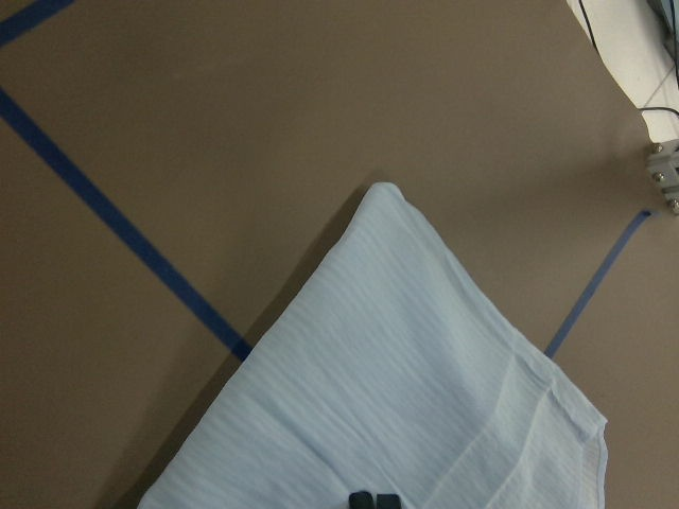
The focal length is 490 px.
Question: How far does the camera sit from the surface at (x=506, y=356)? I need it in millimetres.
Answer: 380 mm

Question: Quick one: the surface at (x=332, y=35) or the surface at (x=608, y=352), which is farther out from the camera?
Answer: the surface at (x=608, y=352)

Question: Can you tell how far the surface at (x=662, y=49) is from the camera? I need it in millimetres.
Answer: 668 mm

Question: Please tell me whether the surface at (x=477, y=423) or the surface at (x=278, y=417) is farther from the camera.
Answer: the surface at (x=477, y=423)

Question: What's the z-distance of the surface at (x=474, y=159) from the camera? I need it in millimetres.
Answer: 380 mm

